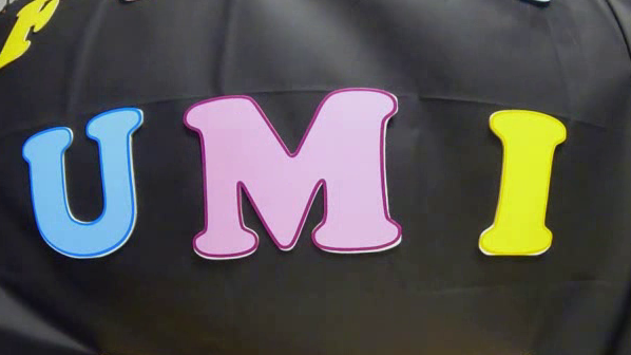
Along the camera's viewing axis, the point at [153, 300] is 23.0 in out.
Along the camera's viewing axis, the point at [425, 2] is 21.5 in out.
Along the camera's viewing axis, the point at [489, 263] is 21.8 in out.
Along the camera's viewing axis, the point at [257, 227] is 22.1 in out.
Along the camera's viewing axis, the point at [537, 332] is 21.8 in out.
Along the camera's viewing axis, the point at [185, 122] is 21.9 in out.
